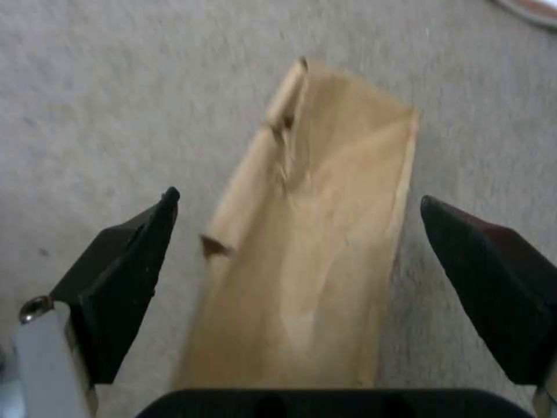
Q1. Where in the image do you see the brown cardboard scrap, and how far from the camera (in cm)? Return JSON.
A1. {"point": [313, 244], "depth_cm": 14.6}

